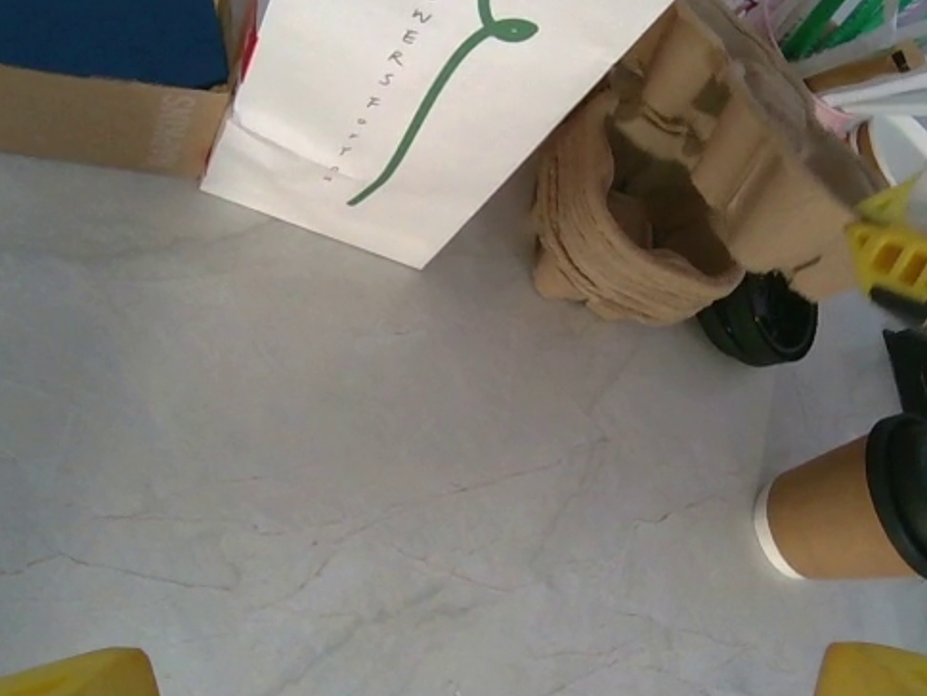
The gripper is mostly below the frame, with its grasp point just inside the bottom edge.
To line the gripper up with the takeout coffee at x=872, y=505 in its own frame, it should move 0.196 metres right and 0.137 metres down.
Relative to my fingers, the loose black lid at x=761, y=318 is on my right.
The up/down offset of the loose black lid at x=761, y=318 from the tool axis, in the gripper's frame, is 0.084 metres down.
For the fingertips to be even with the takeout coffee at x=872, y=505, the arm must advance 0.243 metres.
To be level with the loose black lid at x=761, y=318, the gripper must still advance 0.369 metres.
